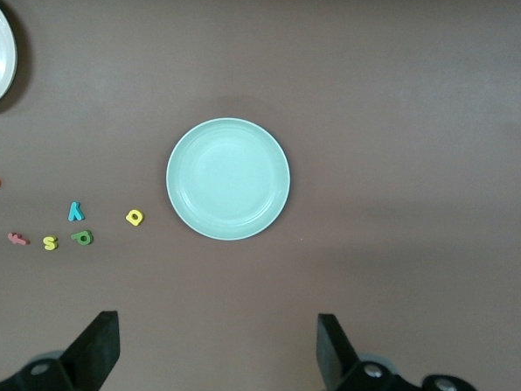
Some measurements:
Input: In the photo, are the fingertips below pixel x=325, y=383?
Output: nope
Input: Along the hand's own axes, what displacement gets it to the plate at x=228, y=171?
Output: left: 1.0 cm; up: 5.8 cm; forward: 40.7 cm
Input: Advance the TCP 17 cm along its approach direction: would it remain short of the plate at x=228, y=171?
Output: yep
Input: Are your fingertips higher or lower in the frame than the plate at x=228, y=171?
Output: lower
